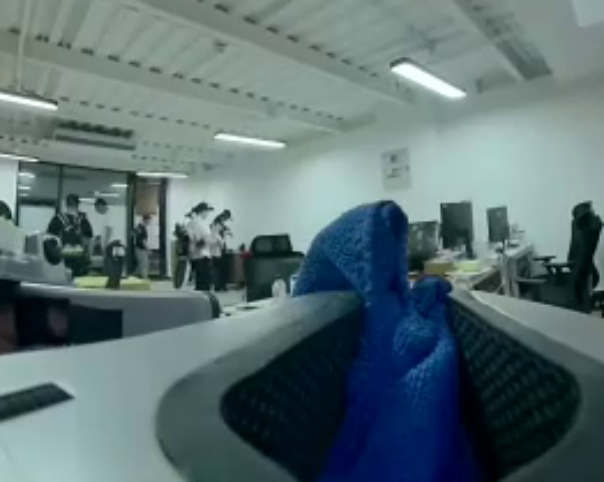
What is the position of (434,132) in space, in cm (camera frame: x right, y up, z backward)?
(169.4, 136.4, -414.2)

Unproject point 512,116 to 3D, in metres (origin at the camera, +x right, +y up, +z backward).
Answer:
(2.415, 1.351, -3.338)

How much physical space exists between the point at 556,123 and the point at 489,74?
3.485 ft

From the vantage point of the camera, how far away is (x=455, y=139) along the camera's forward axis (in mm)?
3935

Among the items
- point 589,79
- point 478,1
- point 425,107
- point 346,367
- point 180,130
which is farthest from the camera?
point 180,130

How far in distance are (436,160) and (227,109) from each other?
2860 millimetres

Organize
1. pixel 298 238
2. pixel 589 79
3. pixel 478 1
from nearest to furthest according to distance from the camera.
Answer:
pixel 478 1 < pixel 589 79 < pixel 298 238

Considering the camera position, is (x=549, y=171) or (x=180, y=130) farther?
(x=180, y=130)

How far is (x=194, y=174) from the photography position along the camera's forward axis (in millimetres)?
5577

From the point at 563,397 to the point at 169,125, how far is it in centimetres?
566.7

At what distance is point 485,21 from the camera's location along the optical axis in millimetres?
2328

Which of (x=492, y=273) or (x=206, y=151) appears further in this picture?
(x=206, y=151)

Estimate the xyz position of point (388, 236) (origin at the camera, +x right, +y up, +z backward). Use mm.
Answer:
(26, 1, -109)

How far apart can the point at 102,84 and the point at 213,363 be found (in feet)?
15.66

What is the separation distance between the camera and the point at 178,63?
3459 millimetres

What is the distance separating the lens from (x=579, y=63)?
7.529 ft

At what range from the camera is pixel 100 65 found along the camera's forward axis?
3.28 meters

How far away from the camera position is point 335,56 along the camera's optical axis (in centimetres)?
330.6

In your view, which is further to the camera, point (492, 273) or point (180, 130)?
point (180, 130)

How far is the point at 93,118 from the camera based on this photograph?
16.108 ft

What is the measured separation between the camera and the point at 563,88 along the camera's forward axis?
2840 mm

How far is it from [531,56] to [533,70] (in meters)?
0.26

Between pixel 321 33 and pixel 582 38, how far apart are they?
92.93 inches
